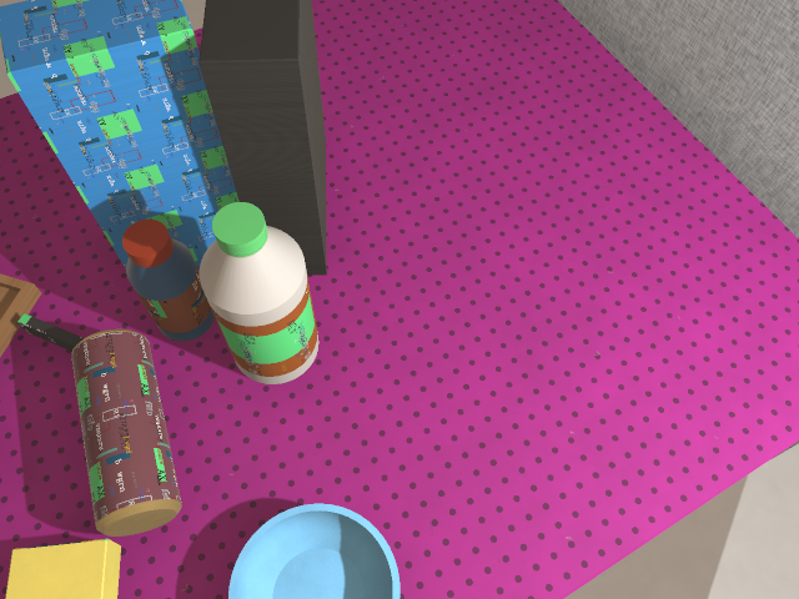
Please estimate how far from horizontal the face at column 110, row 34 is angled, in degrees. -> 0°
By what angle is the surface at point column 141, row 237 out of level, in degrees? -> 0°
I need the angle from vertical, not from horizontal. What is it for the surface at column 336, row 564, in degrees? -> 90°
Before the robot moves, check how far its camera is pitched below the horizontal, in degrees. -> 61°
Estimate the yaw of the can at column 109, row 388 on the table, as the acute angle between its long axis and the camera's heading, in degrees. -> 22°
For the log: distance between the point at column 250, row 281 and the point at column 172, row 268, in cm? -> 8.5cm
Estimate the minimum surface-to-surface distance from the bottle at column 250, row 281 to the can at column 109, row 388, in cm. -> 5.4cm
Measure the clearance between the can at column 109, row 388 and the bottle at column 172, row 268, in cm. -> 1.5cm
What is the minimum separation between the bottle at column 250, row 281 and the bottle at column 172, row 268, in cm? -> 2.1cm
